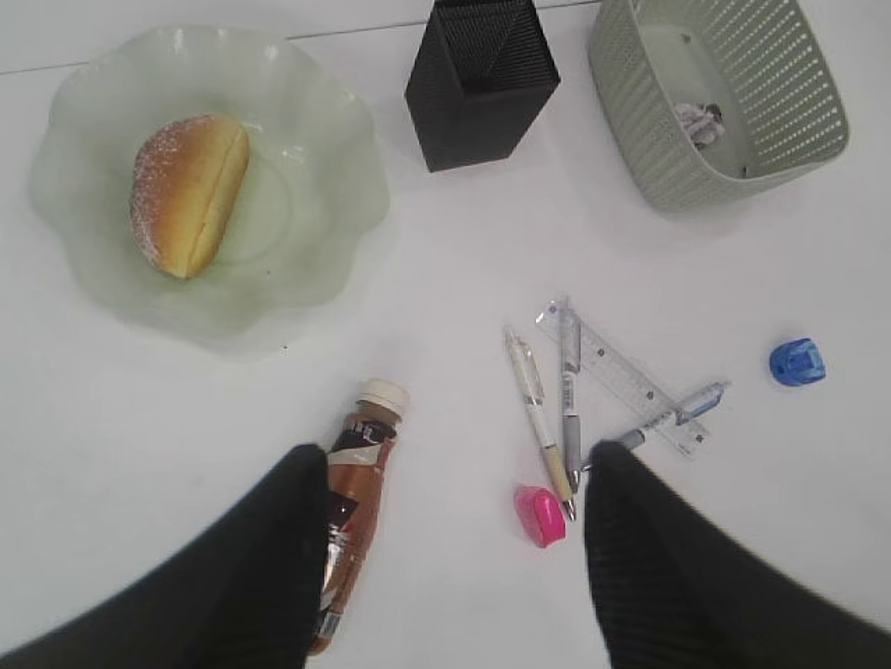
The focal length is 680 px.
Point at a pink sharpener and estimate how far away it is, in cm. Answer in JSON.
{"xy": [536, 505], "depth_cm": 46.2}
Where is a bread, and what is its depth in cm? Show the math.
Position in the image: (190, 167)
Opposite edges: (157, 266), (207, 114)
Size in the image = sqrt((207 - 157)**2 + (266 - 114)**2) = 160 px
True size ~ 10.6 cm
Depth = focal length * true size / size in the image = 680 * 10.6 / 160 = 45.0 cm
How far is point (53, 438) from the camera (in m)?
0.429
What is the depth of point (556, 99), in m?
0.592
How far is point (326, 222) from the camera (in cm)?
49.7
